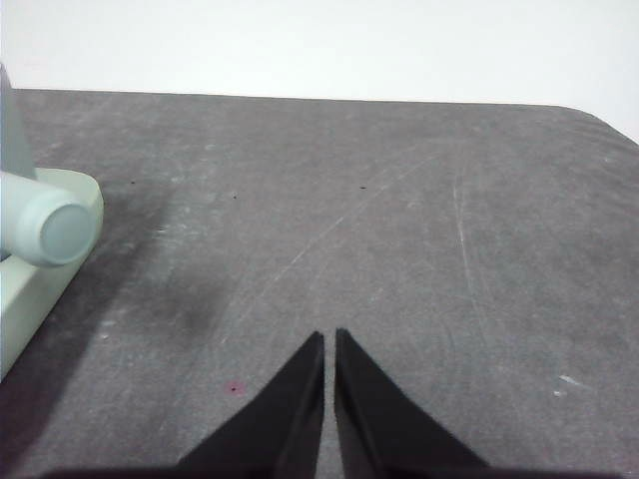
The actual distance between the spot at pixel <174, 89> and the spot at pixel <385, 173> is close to 0.376 m.
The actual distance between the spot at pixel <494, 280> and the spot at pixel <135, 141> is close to 0.414 m.
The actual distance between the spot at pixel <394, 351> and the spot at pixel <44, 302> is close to 0.201 m.
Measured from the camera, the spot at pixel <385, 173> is 0.483 m away.
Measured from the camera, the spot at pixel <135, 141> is 0.517 m away.
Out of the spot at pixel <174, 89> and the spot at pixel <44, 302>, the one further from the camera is the spot at pixel <174, 89>.
